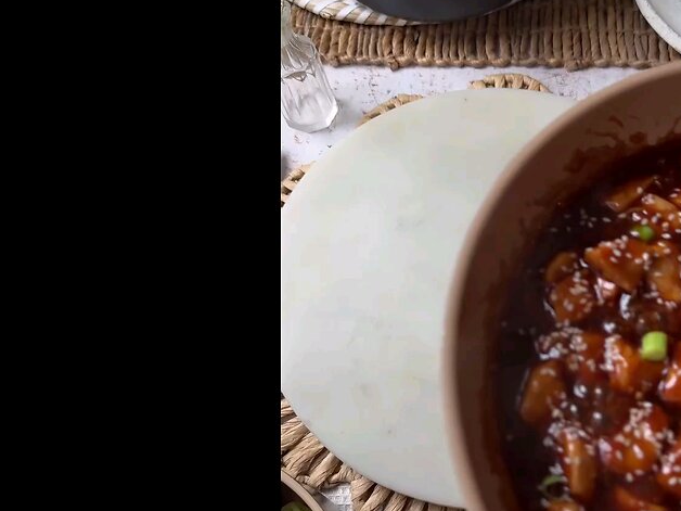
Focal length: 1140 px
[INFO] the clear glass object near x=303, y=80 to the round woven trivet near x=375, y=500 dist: 32.1 centimetres
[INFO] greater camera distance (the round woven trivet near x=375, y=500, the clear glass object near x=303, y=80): the clear glass object
